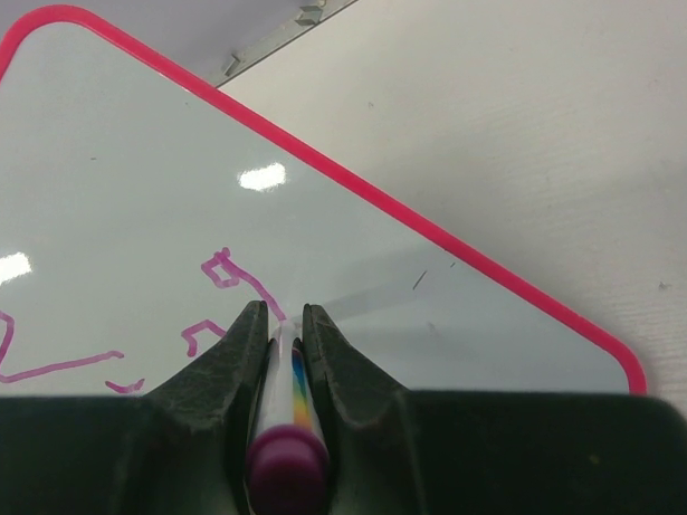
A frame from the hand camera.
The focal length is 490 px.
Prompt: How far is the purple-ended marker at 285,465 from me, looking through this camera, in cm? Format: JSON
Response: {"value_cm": 6.9}

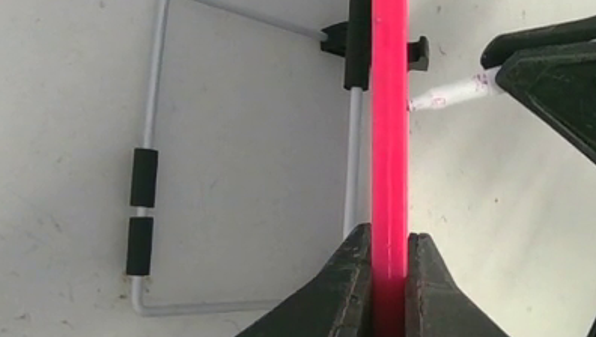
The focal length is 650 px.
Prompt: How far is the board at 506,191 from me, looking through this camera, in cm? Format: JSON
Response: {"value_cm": 49.2}

